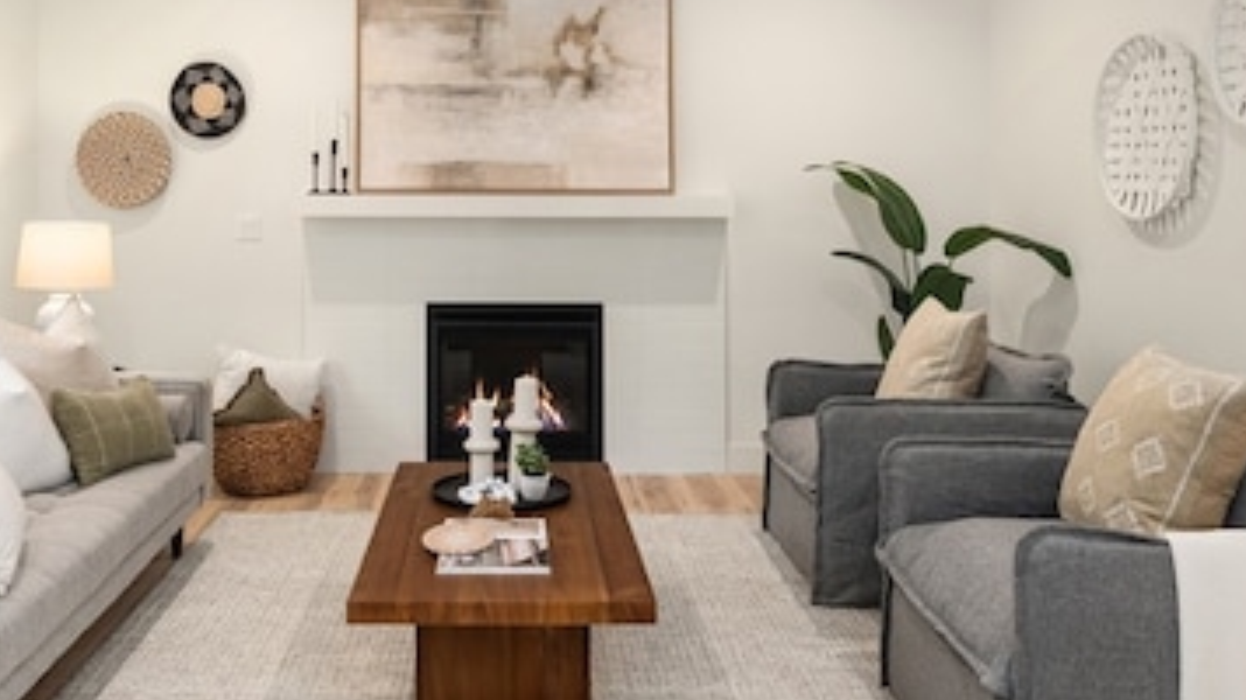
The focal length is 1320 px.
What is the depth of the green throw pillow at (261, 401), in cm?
555.9
